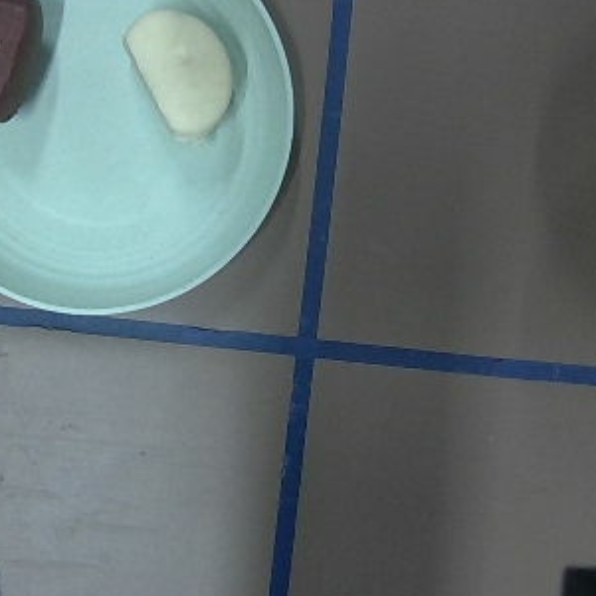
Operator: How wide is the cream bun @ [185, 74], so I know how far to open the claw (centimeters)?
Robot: 4.1 cm
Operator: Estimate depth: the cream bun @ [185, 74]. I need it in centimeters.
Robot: 43.5 cm
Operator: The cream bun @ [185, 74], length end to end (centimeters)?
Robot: 6.2 cm
